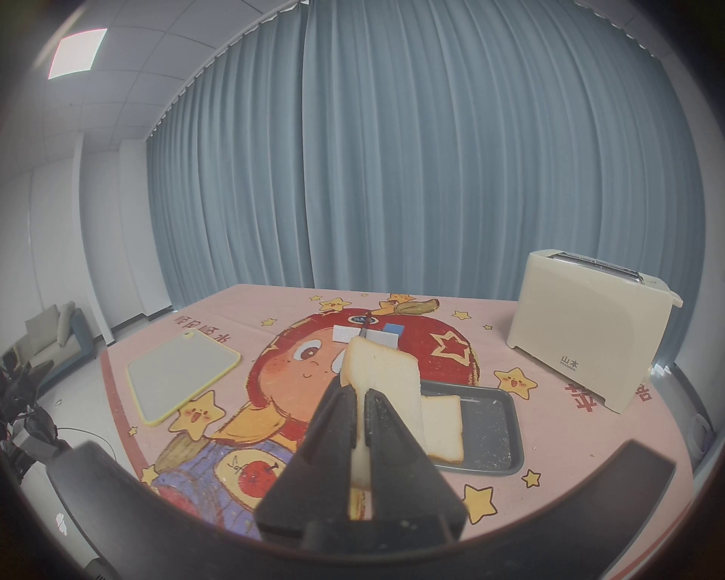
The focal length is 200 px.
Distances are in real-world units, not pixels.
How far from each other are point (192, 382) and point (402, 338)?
36.3cm

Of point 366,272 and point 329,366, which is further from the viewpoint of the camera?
point 366,272

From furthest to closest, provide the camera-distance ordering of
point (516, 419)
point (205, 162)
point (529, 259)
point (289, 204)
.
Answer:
point (205, 162) > point (289, 204) > point (529, 259) > point (516, 419)

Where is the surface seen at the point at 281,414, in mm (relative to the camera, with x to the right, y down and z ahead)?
(-97, 150, 203)

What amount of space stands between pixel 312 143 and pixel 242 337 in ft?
3.465

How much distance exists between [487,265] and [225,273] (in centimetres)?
197.0

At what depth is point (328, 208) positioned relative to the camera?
1.045 metres

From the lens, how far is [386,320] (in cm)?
40.8

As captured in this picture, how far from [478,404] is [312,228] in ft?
3.561

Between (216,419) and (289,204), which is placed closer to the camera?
(216,419)

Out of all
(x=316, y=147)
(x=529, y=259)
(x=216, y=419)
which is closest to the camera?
(x=216, y=419)

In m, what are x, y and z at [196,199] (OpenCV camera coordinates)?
(-1.542, -0.850, 1.389)

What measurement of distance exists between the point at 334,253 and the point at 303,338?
83.0 centimetres

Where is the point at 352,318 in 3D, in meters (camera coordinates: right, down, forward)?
(-0.021, 0.062, 0.428)

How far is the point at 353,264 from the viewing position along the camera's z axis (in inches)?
43.26

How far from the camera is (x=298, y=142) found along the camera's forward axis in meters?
0.939

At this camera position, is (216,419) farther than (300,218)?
No

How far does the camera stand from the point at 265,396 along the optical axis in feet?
0.750

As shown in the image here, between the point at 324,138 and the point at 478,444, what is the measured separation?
1291mm

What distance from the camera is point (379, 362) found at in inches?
4.01

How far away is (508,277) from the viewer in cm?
84.8

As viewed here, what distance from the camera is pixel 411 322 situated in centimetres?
39.2

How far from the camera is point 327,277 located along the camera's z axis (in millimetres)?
1172
